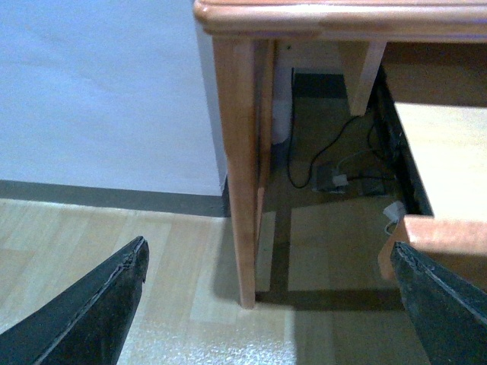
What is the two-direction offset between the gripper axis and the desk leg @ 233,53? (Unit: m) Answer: left 0.017 meters, up 0.037 meters
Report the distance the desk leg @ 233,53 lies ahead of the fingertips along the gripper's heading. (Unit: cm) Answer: roughly 21.7 centimeters
